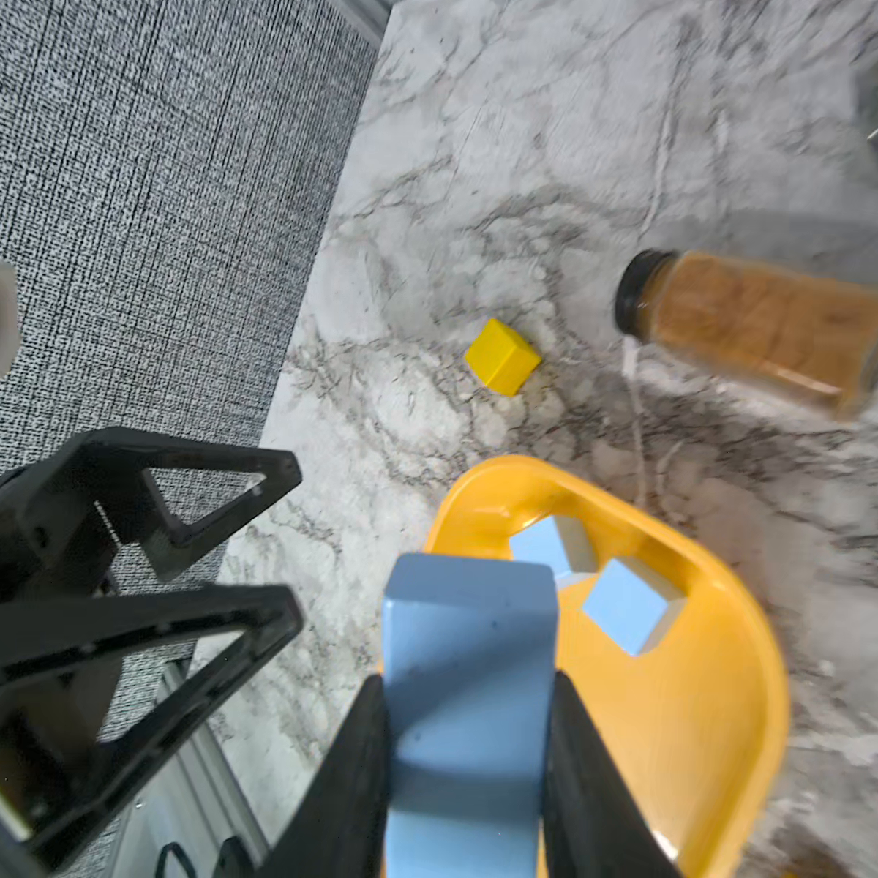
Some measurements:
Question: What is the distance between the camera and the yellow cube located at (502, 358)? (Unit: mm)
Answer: Estimated at 301mm.

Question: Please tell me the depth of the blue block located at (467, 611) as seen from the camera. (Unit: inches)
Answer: Its depth is about 3.3in.

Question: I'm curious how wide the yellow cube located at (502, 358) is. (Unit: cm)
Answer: Just about 3.9cm.

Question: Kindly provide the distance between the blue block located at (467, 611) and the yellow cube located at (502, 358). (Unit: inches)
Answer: 9.0in

